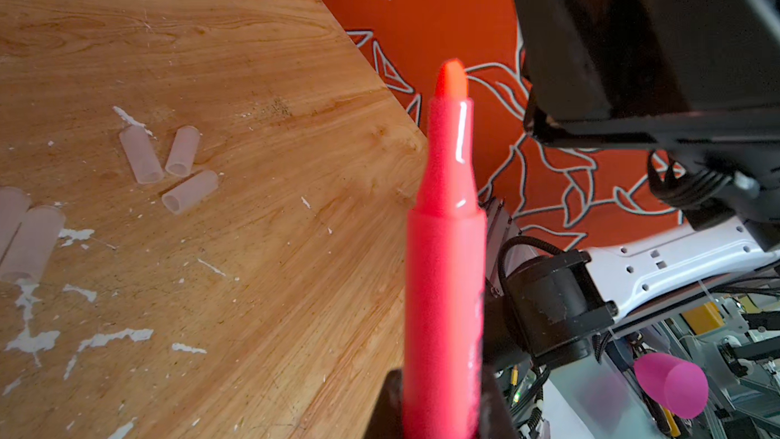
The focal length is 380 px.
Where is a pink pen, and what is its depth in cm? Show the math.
Location: (446, 221)
Edge pixels: (406, 290), (481, 293)
Apparent size = sqrt((481 - 406)**2 + (293 - 290)**2) = 75 px
Physical size ~ 1.3 cm
Depth = focal length * physical size / apparent size = 380 * 1.3 / 75 = 6.6 cm
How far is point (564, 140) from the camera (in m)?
0.127
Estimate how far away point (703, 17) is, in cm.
7.3
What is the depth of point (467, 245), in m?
0.065
